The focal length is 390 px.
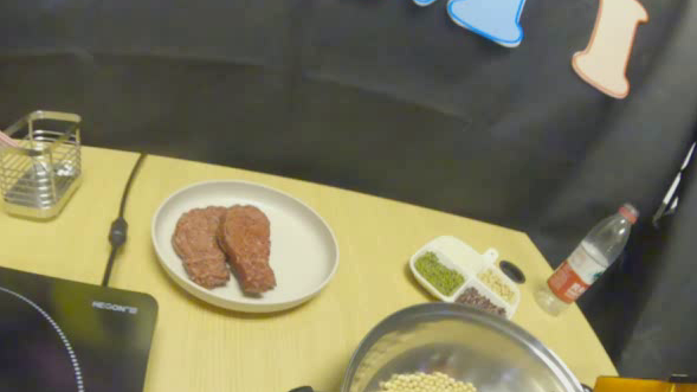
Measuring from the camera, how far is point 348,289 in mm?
438

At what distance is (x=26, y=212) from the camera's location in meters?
0.327

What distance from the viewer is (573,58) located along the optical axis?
2.106 ft

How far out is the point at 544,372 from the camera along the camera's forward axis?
1.069 feet

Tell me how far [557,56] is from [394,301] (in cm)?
63.5

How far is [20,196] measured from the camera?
1.067 ft

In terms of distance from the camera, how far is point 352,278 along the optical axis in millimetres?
458

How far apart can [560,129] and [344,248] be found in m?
0.586

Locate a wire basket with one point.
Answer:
[39, 162]

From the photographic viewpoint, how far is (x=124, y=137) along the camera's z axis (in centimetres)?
53.8

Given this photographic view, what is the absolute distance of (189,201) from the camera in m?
0.448

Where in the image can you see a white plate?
[302,251]

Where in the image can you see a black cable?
(120, 224)

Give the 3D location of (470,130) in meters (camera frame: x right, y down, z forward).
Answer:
(0.236, -0.148, 0.698)

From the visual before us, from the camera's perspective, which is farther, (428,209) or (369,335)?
(428,209)

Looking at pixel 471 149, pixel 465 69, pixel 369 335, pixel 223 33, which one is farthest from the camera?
pixel 471 149

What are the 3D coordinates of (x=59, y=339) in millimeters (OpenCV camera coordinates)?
(-198, 105, 186)

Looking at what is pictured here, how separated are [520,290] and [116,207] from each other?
62.0 centimetres

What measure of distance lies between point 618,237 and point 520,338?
292 millimetres

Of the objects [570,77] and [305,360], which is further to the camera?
[570,77]
